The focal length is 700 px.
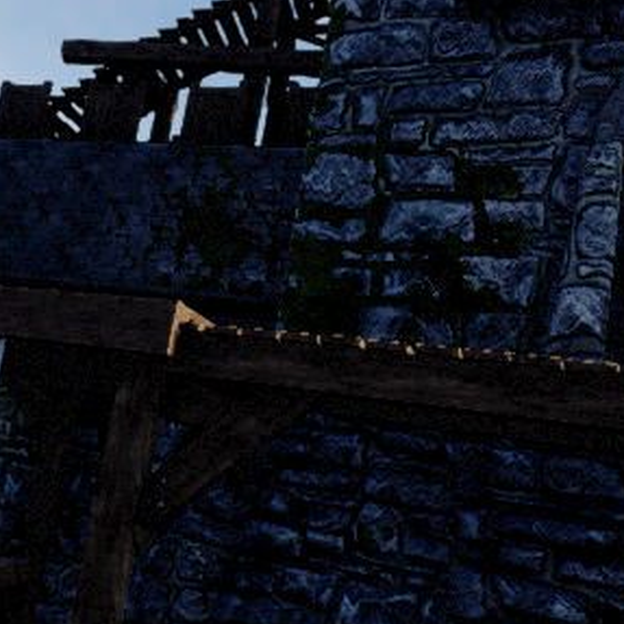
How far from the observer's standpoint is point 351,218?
842 centimetres

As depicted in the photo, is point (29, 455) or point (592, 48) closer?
point (592, 48)

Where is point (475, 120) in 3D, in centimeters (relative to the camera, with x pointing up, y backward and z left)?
(214, -836, -180)

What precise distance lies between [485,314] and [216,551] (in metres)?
3.79

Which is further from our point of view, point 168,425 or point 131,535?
point 168,425

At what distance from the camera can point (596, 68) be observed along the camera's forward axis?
8.17 meters

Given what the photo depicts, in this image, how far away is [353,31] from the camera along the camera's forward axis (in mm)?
9106

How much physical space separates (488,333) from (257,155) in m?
5.35

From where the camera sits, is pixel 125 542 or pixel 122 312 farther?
pixel 122 312

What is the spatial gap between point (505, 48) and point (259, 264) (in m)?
4.42

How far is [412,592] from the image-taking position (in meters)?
6.59

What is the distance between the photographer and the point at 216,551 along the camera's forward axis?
22.5 feet

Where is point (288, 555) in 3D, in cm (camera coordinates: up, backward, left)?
(-249, -691, 26)

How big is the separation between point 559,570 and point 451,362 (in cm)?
287

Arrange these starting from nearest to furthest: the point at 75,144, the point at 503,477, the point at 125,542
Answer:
the point at 125,542 < the point at 503,477 < the point at 75,144

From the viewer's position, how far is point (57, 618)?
408 inches

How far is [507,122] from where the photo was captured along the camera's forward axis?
8256mm

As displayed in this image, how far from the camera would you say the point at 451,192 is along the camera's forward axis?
8.20 metres

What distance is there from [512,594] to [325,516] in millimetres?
1870

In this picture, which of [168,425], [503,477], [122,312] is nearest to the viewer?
[122,312]

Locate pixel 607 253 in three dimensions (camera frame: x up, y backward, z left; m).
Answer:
(0.55, -7.41, -2.91)

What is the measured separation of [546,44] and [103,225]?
702cm

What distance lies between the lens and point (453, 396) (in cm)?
471
